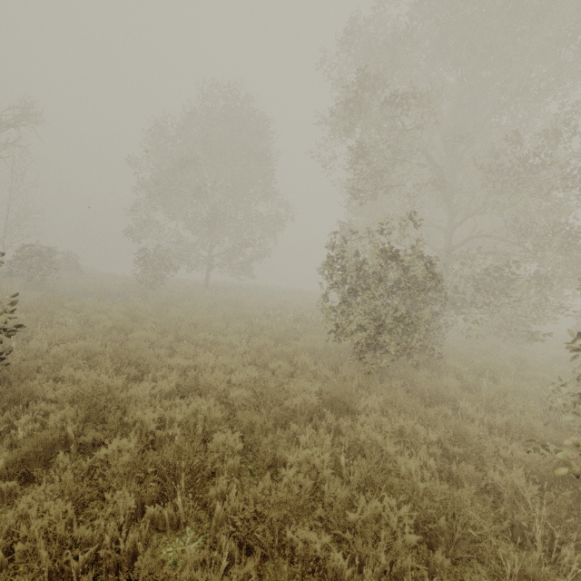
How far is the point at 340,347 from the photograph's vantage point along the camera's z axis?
9586 millimetres

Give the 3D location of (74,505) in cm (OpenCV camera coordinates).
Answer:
(-224, 223, 302)

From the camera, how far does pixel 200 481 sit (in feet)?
12.1

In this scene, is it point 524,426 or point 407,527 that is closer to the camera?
point 407,527

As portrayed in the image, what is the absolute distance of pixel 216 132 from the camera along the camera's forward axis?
2038 centimetres

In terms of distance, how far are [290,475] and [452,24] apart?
15.8 metres

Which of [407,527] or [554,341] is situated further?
[554,341]

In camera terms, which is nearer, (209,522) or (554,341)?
(209,522)

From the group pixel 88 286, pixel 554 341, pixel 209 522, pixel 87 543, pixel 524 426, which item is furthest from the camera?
pixel 88 286

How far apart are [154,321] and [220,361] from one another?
544cm

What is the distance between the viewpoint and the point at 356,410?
5.15 metres

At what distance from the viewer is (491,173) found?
10195 millimetres

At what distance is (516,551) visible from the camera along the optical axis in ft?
10.0

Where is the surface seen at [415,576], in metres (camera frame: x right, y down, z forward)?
(1.09, 2.50, 2.54)

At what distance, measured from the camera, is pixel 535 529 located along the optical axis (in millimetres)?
3094

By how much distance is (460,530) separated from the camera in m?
2.99

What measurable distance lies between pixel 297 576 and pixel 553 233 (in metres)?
12.3

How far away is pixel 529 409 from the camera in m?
5.73

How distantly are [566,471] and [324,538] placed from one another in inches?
126

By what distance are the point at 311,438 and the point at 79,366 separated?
5129 millimetres

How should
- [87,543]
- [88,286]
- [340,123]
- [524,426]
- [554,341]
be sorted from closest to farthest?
[87,543]
[524,426]
[340,123]
[554,341]
[88,286]

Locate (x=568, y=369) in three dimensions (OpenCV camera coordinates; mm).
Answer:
(8141, 2324, 8500)

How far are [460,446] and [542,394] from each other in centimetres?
380
